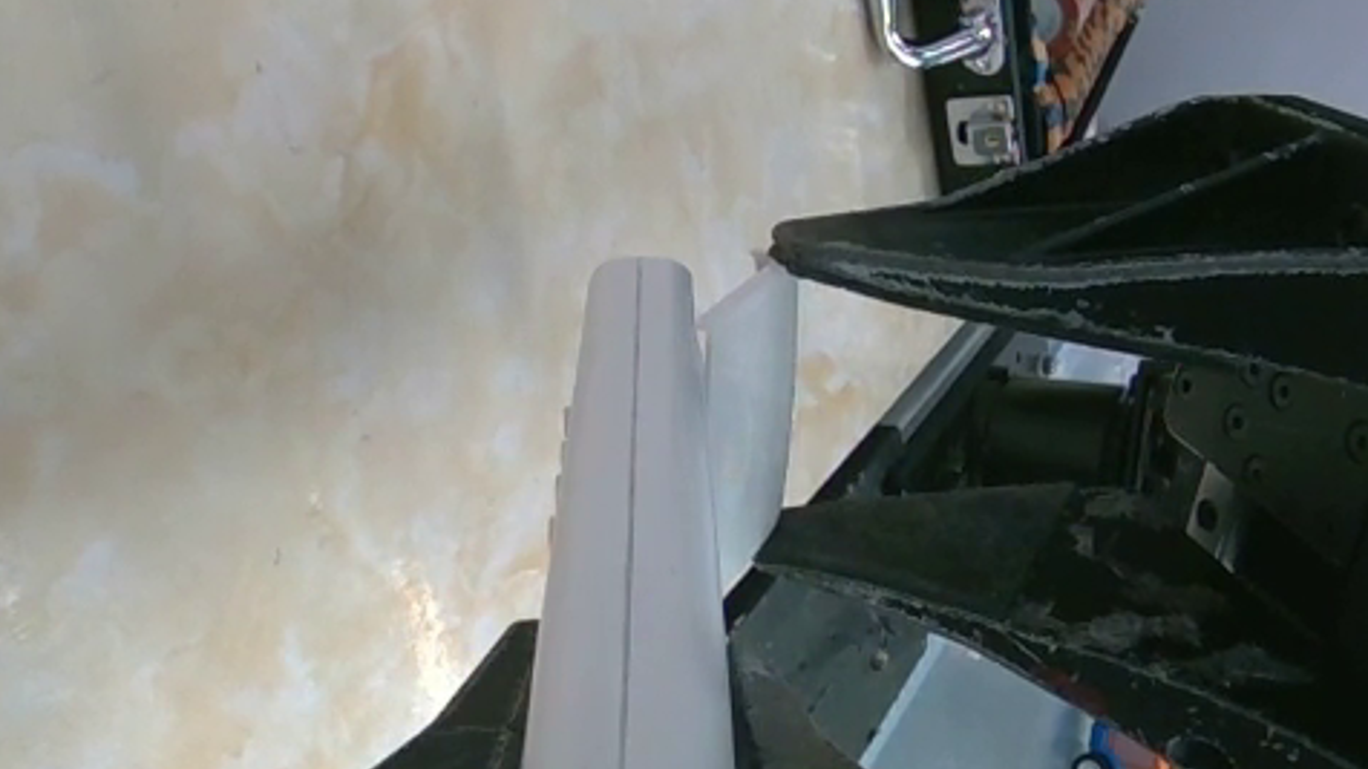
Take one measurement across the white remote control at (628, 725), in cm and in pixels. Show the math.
True span ≈ 1.5 cm
Edge pixels: (528, 725), (730, 725)
Apparent span = 730 − 528 = 202 px
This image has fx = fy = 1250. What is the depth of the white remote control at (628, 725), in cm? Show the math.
Distance = focal length × true span / apparent span = 1250 × 1.5 / 202 = 9.3 cm
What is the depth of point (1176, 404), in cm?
21.9
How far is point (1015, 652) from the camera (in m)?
0.194
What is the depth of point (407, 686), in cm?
26.9
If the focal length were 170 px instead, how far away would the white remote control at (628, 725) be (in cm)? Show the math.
Distance = focal length × true span / apparent span = 170 × 1.5 / 202 = 1.3 cm
